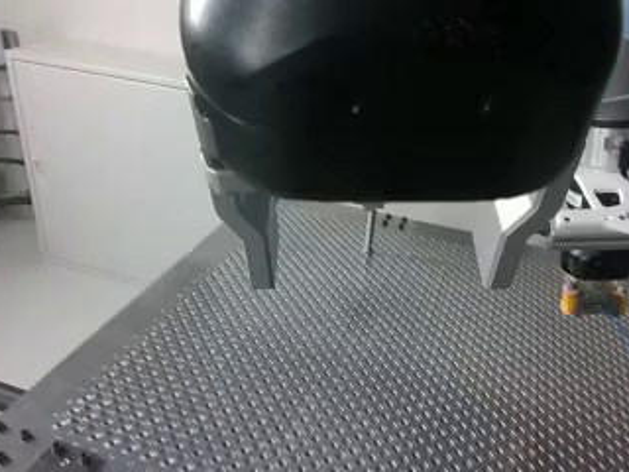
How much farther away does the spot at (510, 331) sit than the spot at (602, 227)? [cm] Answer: about 28.0 cm
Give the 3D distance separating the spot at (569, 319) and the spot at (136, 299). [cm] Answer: about 59.6 cm
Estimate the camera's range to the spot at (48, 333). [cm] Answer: about 183.8 cm
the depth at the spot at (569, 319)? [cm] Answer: about 83.2 cm
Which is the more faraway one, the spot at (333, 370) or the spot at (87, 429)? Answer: the spot at (333, 370)
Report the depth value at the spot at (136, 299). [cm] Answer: about 79.4 cm
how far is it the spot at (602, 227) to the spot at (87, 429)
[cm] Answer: about 52.1 cm
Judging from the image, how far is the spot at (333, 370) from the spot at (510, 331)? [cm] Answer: about 26.4 cm
